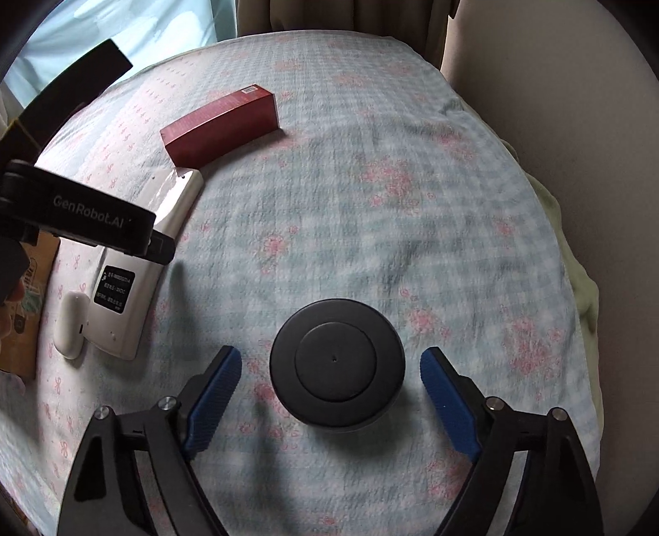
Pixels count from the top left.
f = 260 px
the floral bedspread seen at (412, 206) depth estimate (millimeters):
172
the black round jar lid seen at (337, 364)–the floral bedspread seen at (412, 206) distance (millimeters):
129
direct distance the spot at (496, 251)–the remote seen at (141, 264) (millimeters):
241
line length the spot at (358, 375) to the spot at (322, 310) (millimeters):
29
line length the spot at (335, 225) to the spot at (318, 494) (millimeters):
162
